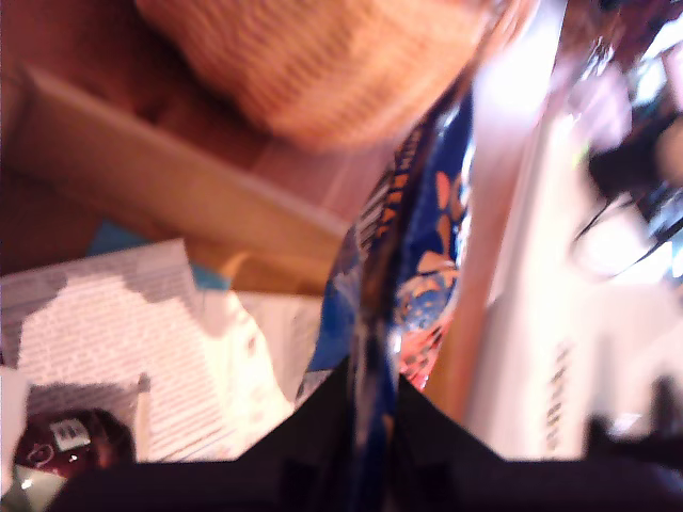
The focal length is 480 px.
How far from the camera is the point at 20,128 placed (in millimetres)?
179

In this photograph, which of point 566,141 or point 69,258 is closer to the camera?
point 69,258

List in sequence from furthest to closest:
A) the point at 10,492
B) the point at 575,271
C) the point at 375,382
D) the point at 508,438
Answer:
the point at 575,271, the point at 508,438, the point at 10,492, the point at 375,382

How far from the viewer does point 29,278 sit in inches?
6.77

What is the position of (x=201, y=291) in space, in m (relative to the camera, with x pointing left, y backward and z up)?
(0.067, -0.219, -0.013)

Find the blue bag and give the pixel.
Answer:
(426, 267)

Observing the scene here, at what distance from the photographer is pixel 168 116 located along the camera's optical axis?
0.722 ft

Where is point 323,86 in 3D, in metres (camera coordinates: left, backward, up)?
(0.010, -0.200, 0.072)

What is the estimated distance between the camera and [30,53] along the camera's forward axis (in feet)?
0.605

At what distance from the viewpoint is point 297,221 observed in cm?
26.5

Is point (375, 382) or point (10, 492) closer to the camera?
point (375, 382)

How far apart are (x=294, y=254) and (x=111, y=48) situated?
0.408ft

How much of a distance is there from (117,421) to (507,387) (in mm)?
297

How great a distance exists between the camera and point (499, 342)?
38.8 cm

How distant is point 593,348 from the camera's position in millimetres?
511

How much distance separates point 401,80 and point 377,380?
0.484 ft

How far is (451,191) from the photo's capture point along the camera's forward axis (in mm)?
97

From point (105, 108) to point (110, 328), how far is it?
91mm
